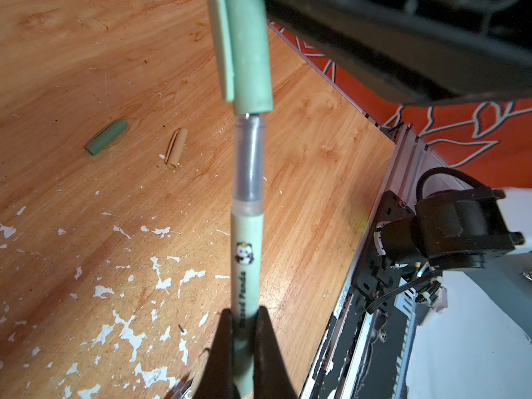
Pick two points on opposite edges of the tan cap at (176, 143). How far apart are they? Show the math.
True size ≈ 5.7 cm
Opposite edges: (169, 167), (181, 128)
Size in pixels = √((181 − 169)² + (167 − 128)²) = 41 px
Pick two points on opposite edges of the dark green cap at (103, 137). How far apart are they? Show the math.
True size ≈ 5.8 cm
Opposite edges: (87, 151), (125, 120)
Size in pixels = √((125 − 87)² + (151 − 120)²) = 49 px
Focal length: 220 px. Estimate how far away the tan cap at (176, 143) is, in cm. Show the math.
Depth = focal length × true size ÷ size in pixels = 220 × 5.7 ÷ 41 = 30.6 cm
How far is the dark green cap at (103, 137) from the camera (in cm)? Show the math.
Depth = focal length × true size ÷ size in pixels = 220 × 5.8 ÷ 49 = 26.0 cm
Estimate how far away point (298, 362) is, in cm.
26.9
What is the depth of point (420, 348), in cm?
33.1
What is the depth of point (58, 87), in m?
0.29
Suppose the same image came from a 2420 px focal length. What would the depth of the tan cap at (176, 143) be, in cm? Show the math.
Depth = focal length × true size ÷ size in pixels = 2420 × 5.7 ÷ 41 = 336.4 cm
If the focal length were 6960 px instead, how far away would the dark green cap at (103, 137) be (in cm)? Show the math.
Depth = focal length × true size ÷ size in pixels = 6960 × 5.8 ÷ 49 = 823.8 cm
